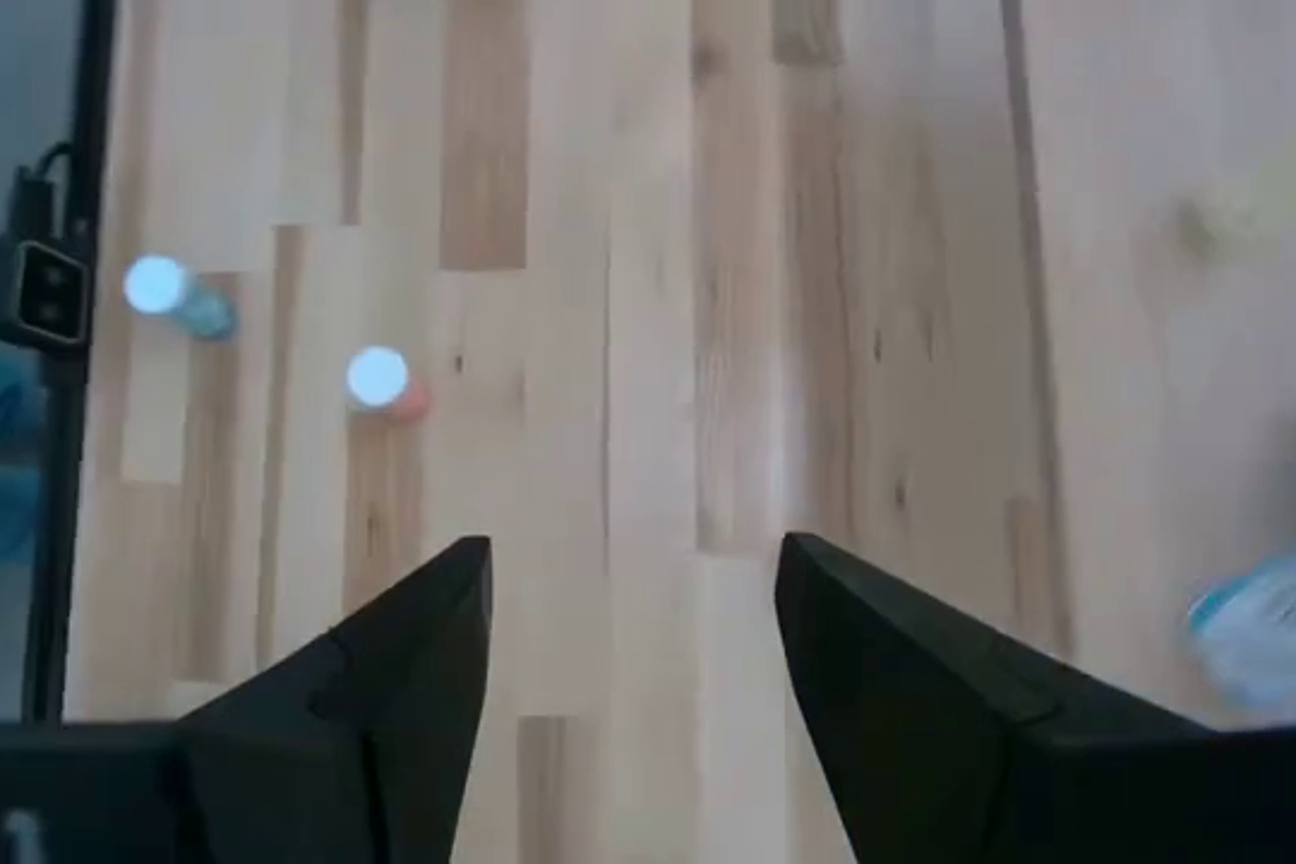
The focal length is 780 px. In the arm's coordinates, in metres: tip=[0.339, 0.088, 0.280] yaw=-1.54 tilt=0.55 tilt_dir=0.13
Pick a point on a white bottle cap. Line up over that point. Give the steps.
White bottle cap: pixel (157, 286)
Spot straight below the gripper: (617, 578)
Error right in the picture ≈ -0.208 m
Error up in the picture ≈ 0.129 m
Picture right, in the arm's axes = (cos(yaw), sin(yaw)) = (cos(-1.54), sin(-1.54)) = (0.031, -1.000)
Picture up, in the arm's axes = (-sin(yaw), cos(yaw)) = (1.000, 0.031)
Move = error right * picture right + error up * picture up = -0.208 * (0.031, -1.000) + 0.129 * (1.000, 0.031) = (0.123, 0.212) m
Goal = tip + move = (0.339, 0.088) + (0.123, 0.212) = (0.462, 0.300) m
Length of the move = sqrt(0.123^2 + 0.212^2) = 0.245 m
Already lined up (within 0.02 m)? 0.245 >= 0.02, so no
